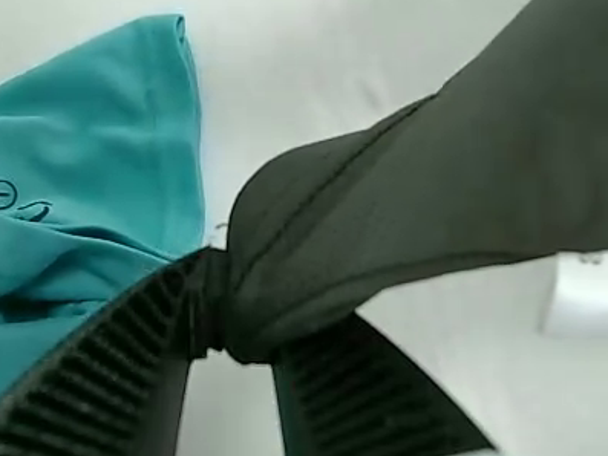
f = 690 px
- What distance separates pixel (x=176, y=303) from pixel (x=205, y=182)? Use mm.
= 146
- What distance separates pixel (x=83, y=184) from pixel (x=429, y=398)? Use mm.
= 188
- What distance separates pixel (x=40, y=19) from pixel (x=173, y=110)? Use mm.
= 77
